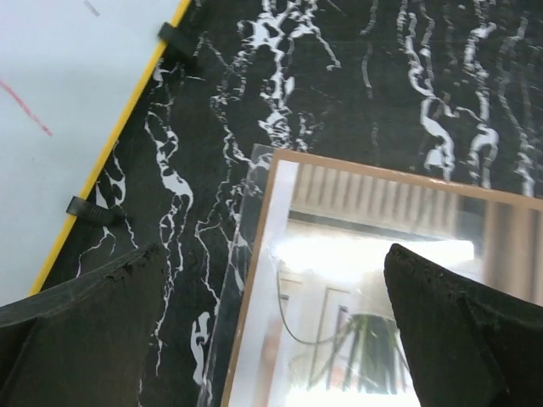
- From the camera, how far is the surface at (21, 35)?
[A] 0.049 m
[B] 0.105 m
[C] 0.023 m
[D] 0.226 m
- [D]
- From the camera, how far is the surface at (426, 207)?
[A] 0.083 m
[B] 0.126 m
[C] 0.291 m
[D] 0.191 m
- [C]
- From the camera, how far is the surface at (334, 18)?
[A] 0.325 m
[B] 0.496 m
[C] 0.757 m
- [A]
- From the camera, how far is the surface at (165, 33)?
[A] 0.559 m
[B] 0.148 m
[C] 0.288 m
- [C]
